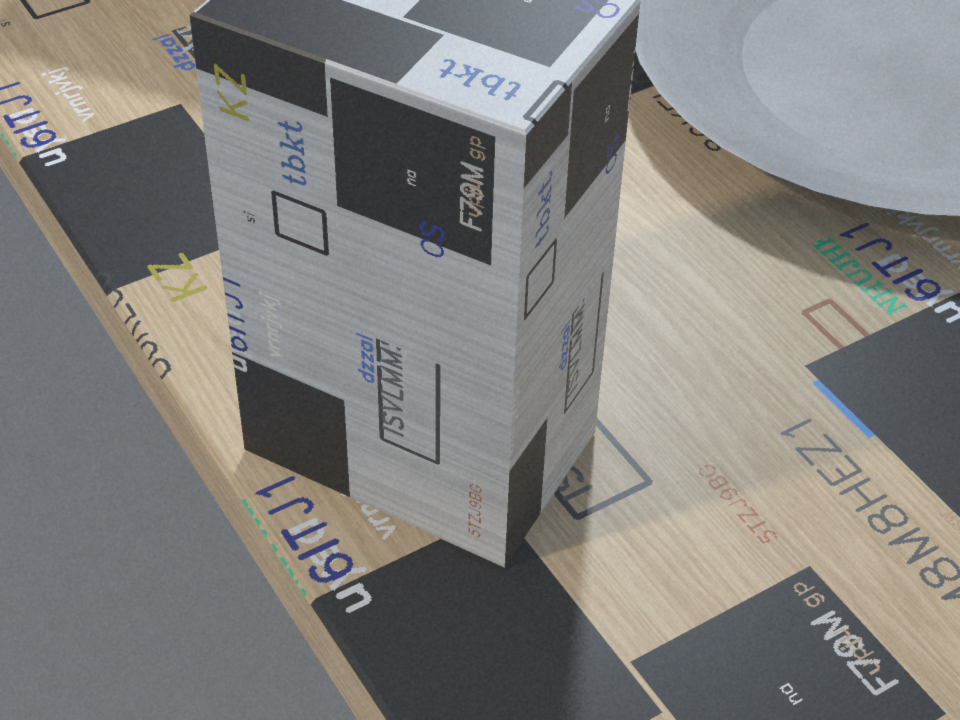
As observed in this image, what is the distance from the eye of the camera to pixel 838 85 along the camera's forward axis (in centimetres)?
67.4

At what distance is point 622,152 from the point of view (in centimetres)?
46.0

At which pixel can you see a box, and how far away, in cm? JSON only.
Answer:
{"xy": [419, 242], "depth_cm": 43.0}

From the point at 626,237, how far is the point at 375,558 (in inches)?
6.75

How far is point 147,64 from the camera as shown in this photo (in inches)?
26.83

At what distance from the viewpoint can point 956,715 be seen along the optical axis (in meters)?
0.476

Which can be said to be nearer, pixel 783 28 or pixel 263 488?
pixel 263 488

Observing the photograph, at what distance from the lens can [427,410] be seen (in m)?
0.475

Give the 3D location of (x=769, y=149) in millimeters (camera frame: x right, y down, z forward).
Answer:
(109, -79, 627)

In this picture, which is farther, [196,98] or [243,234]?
[196,98]

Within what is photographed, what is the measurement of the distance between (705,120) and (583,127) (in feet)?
0.720

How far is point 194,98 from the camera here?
0.666 meters

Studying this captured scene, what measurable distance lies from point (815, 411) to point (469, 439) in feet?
0.463

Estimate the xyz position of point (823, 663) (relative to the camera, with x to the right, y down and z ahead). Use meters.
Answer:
(0.100, 0.089, 0.487)

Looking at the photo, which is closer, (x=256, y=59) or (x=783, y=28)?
(x=256, y=59)

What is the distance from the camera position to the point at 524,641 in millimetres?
490

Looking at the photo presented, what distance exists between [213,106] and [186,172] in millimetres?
203

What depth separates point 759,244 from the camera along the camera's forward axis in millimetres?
613
